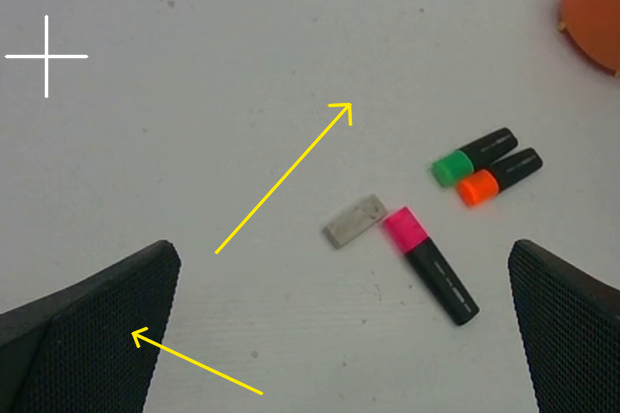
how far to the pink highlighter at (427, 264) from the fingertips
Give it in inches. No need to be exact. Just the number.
12
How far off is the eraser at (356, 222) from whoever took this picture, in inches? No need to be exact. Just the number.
17
